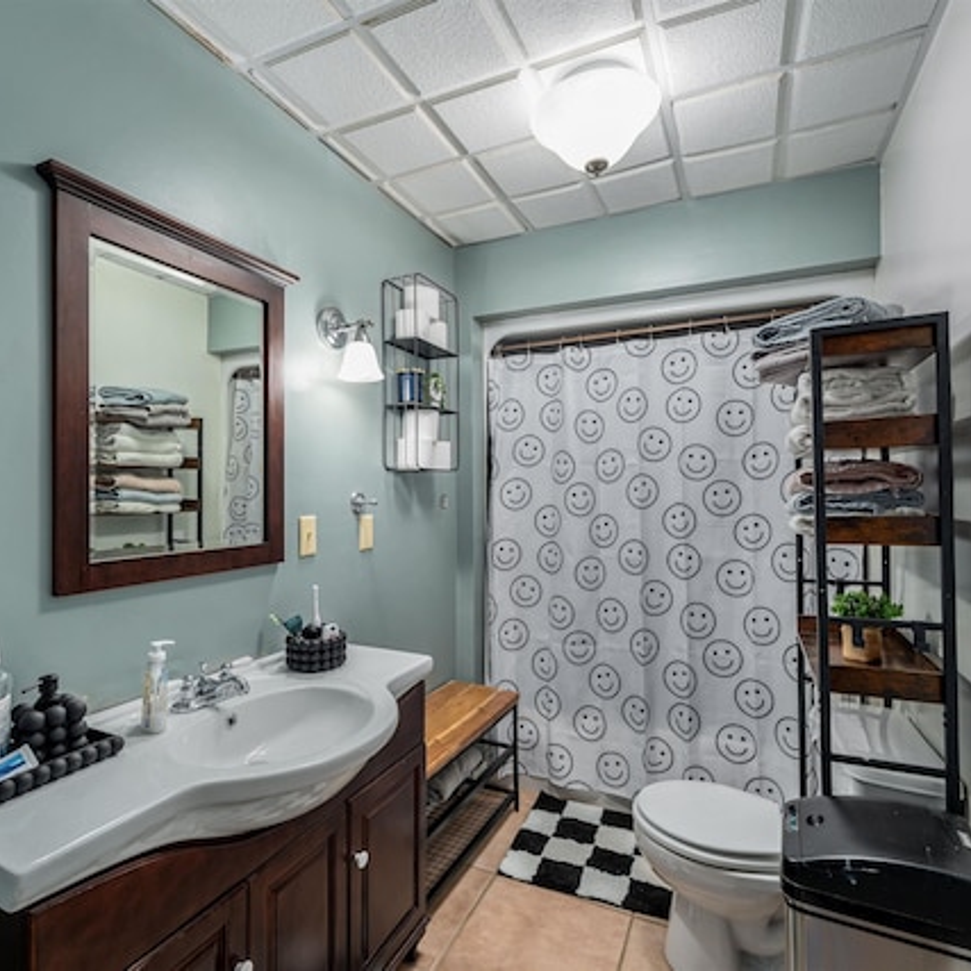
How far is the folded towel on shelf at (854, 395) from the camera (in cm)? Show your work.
Opposite edges: (792, 402), (915, 387)
Physical span ≈ 29.8 cm
Apparent span = sqrt((915 - 792)^2 + (402 - 387)^2) = 124 px
Focal length ≈ 600 px
Distance = focal length * physical span / apparent span = 600 * 29.8 / 124 = 144.2 cm
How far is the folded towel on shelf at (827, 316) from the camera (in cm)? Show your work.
Opposite edges: (753, 346), (898, 305)
Physical span ≈ 38.6 cm
Apparent span = sqrt((898 - 753)^2 + (346 - 305)^2) = 151 px
Distance = focal length * physical span / apparent span = 600 * 38.6 / 151 = 153.4 cm
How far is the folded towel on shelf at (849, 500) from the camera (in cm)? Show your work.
Opposite edges: (789, 503), (926, 499)
Physical span ≈ 31.2 cm
Apparent span = sqrt((926 - 789)^2 + (503 - 499)^2) = 137 px
Distance = focal length * physical span / apparent span = 600 * 31.2 / 137 = 136.6 cm
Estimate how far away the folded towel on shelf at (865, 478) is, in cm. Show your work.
Opposite edges: (793, 476), (923, 476)
Physical span ≈ 29.7 cm
Apparent span = 923 - 793 = 130 px
Distance = focal length * physical span / apparent span = 600 * 29.7 / 130 = 137.1 cm
